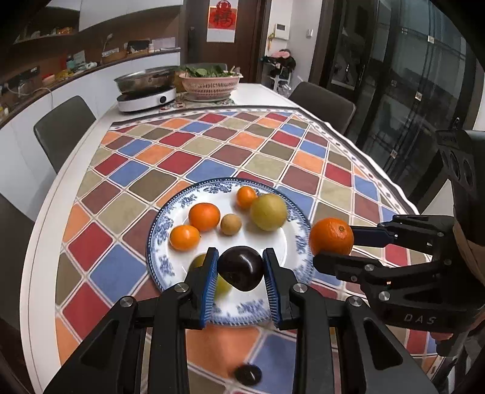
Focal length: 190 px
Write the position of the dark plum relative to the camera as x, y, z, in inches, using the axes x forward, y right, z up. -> [4.2, 0.0, -1.5]
